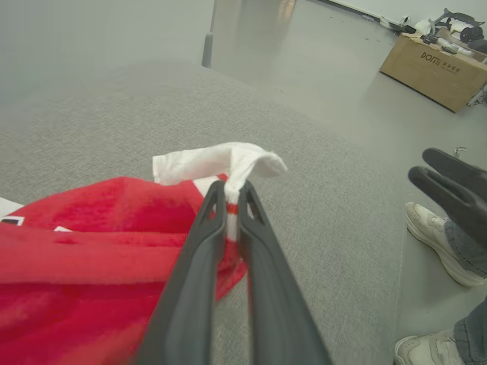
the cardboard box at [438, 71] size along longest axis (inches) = 22.4
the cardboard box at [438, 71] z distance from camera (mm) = 1489
